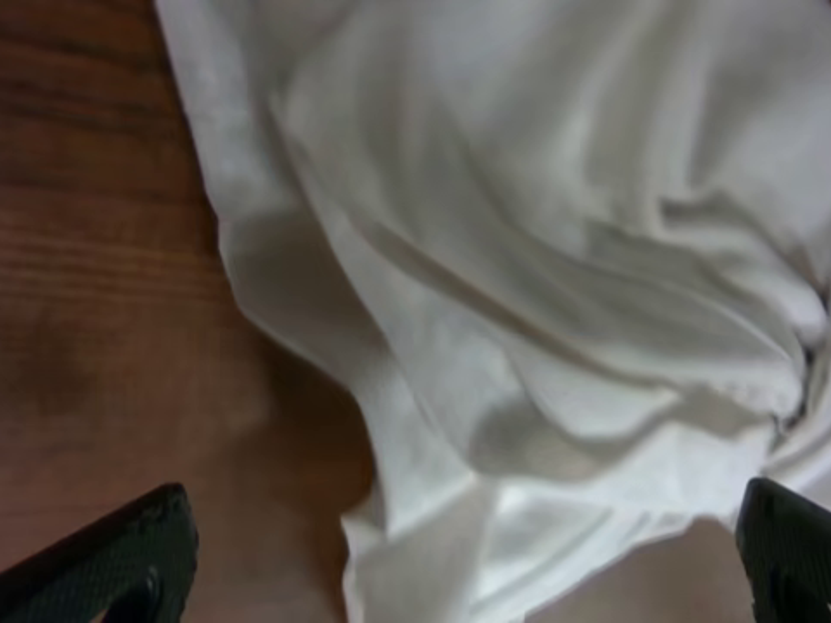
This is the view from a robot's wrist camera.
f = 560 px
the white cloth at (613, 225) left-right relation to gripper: right
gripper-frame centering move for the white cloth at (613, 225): right 3.3 cm, up 3.4 cm
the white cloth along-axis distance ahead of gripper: 5.3 cm
